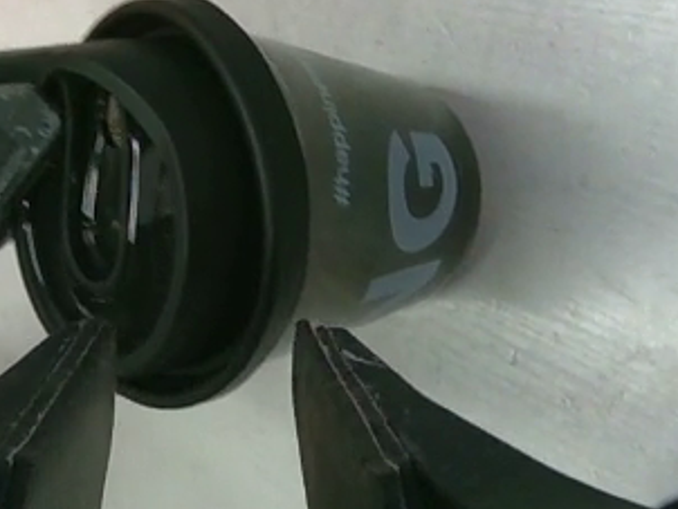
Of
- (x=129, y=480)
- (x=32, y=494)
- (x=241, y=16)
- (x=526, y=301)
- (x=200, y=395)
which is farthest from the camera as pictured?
(x=129, y=480)

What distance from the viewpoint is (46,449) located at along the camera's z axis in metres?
0.09

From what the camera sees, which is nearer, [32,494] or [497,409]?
[32,494]

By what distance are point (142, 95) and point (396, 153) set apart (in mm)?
62

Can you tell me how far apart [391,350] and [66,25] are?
0.20 meters

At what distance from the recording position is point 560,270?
0.763 ft

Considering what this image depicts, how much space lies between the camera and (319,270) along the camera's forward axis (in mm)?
177

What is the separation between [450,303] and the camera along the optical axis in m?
0.25

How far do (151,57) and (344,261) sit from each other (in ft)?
0.19

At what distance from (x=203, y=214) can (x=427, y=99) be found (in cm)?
9.1

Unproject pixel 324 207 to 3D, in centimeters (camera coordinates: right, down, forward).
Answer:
(-0.3, -0.9, 17.5)

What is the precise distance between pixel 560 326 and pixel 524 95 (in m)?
0.06

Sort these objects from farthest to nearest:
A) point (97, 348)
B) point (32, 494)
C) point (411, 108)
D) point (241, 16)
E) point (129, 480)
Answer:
point (129, 480)
point (241, 16)
point (411, 108)
point (97, 348)
point (32, 494)

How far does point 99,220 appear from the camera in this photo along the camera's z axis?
0.18 m

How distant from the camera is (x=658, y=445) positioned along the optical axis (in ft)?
0.73

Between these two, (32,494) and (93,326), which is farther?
(93,326)

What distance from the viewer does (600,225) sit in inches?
8.87

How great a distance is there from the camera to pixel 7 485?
3.01 inches

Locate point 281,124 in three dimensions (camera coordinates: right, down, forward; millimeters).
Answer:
(-11, -25, 167)

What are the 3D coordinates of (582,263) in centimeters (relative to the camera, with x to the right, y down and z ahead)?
(5.9, 0.2, 22.9)

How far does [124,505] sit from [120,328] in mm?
208

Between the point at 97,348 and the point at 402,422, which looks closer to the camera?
the point at 402,422

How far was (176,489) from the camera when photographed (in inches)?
13.35
